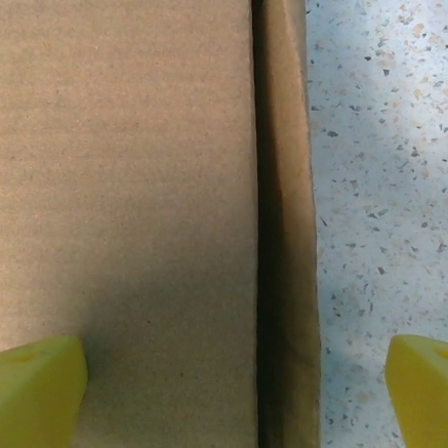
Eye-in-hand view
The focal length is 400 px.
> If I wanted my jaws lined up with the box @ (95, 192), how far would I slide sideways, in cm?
Left by 3.4 cm
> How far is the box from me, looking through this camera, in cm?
9.9 cm
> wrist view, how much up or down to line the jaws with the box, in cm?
Up by 3.1 cm
